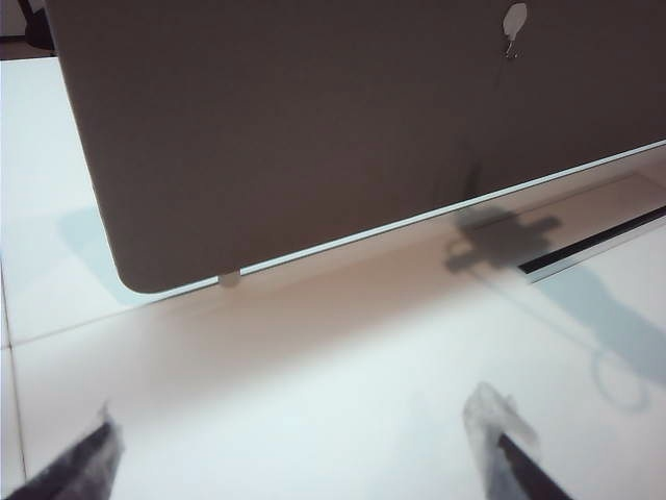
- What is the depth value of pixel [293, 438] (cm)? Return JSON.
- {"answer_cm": 38.2}
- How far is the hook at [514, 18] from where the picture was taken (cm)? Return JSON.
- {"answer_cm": 47.4}
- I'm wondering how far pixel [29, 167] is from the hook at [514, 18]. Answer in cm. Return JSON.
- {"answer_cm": 61.8}
